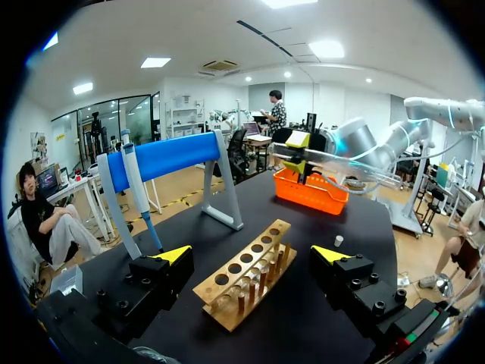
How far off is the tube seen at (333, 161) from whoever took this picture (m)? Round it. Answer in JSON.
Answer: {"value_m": 0.19}
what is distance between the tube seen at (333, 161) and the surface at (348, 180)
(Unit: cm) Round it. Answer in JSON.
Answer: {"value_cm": 242}
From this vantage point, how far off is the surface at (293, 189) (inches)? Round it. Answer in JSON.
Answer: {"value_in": 23}
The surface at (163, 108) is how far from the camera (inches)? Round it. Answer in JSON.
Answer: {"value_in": 148}
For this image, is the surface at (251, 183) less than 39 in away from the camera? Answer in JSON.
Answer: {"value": true}
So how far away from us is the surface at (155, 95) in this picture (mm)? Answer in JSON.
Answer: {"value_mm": 4082}
